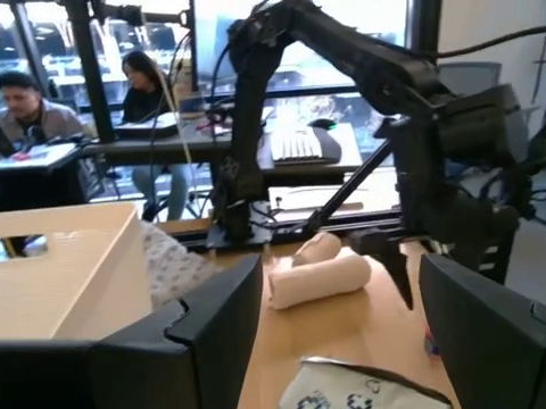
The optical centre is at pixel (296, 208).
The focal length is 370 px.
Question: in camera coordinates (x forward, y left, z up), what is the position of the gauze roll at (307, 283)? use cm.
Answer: (55.0, -1.6, -11.3)

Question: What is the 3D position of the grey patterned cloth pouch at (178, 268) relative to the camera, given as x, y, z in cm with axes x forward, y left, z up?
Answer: (58.9, 19.0, -9.8)

